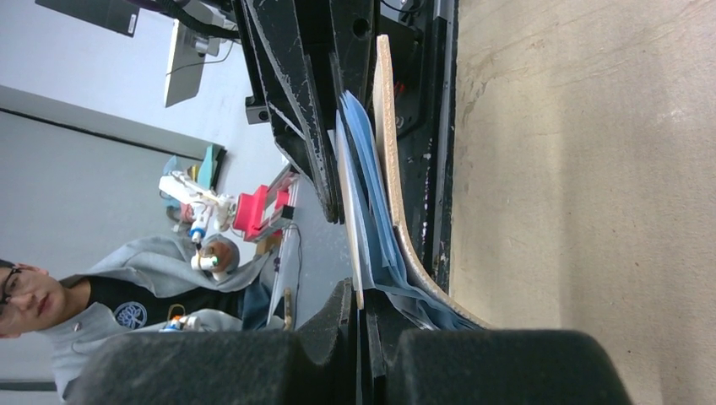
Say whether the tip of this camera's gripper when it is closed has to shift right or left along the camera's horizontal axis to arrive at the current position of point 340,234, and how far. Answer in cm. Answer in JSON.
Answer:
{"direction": "left", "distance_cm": 3.2}

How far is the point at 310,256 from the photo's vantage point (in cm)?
62.9

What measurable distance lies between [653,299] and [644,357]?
0.084 feet

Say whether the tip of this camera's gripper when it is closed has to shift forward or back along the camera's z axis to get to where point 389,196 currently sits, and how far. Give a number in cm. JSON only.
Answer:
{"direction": "back", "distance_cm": 2.7}

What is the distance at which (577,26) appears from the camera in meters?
0.233

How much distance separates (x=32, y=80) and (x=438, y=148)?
311.0 cm

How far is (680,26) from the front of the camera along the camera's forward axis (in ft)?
0.580

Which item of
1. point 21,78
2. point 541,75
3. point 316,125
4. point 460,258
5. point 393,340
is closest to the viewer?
point 393,340

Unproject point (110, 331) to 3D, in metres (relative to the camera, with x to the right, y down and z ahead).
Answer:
(-0.640, 0.311, 0.911)

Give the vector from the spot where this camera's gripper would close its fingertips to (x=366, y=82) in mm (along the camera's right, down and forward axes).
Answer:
(2, -80, 10)

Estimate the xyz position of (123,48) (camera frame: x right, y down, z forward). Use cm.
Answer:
(-171.4, -113.2, 257.4)

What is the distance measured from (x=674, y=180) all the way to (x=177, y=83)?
133.1 cm

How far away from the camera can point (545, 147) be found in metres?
0.237

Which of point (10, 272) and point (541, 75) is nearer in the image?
point (541, 75)

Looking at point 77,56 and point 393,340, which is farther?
point 77,56

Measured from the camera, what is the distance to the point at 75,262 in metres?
2.345

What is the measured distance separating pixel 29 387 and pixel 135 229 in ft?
3.600

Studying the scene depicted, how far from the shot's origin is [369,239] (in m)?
0.125

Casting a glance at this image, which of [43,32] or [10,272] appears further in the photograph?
[43,32]

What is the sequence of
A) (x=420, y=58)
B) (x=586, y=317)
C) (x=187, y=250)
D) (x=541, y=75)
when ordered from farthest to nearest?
(x=187, y=250)
(x=420, y=58)
(x=541, y=75)
(x=586, y=317)

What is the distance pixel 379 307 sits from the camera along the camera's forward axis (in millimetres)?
102

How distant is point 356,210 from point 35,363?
3089 mm

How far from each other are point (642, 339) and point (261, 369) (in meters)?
0.192

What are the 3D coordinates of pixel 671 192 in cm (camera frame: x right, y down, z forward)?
(13.9, -0.7, 16.4)

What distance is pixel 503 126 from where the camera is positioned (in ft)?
0.909

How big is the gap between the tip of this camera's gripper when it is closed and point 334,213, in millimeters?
27

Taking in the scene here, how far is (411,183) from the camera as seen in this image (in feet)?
1.239
